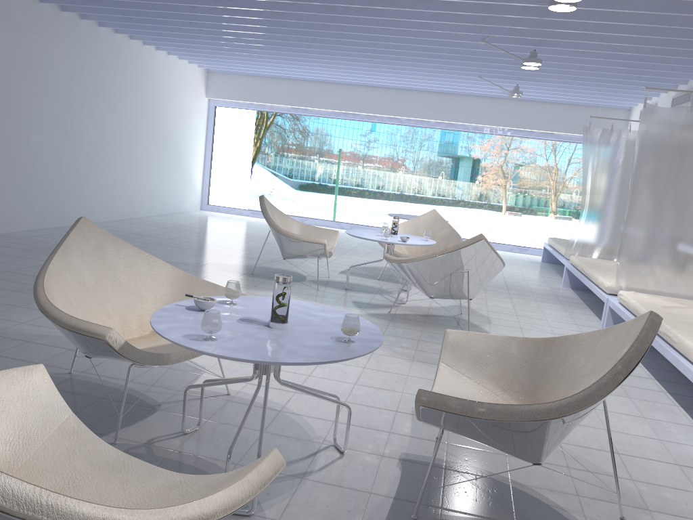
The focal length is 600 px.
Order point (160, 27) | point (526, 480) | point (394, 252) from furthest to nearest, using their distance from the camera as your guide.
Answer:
point (160, 27) > point (394, 252) > point (526, 480)

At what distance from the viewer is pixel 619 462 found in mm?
2585

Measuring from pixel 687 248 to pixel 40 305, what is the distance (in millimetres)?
4566

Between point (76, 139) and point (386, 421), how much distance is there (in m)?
6.17

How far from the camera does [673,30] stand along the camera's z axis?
194 inches

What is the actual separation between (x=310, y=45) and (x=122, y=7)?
216cm

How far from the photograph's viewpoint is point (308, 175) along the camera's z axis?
12.2 metres

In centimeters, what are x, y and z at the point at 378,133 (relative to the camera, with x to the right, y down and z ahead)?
(63, -250, 1183)

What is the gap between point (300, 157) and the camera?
12.2m

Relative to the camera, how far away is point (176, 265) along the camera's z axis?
5740 millimetres

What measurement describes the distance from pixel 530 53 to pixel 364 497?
4715 millimetres

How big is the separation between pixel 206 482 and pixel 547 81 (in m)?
7.55

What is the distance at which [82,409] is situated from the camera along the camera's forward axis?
8.22ft

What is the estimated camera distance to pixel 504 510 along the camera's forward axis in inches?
82.7

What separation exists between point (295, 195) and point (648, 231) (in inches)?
330

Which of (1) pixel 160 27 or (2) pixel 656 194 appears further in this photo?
(1) pixel 160 27

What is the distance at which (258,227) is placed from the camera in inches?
373

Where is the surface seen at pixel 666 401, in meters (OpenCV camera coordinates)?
(1.84, 0.81, 3.45)

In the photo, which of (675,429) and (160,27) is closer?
(675,429)

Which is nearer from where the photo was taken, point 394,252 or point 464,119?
point 394,252

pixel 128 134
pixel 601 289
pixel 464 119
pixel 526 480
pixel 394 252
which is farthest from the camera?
pixel 464 119

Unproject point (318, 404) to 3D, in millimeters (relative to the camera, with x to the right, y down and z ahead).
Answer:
(-133, 682, 2834)

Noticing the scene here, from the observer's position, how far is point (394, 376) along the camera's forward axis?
10.9 feet
